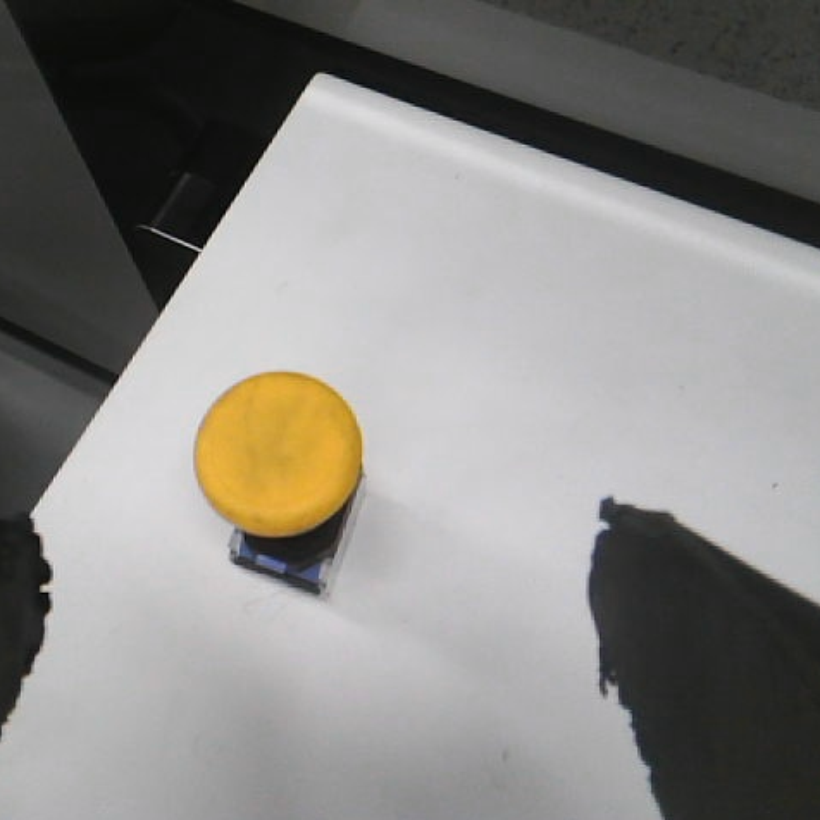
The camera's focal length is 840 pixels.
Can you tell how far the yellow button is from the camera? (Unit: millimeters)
187
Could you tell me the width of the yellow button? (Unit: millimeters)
37
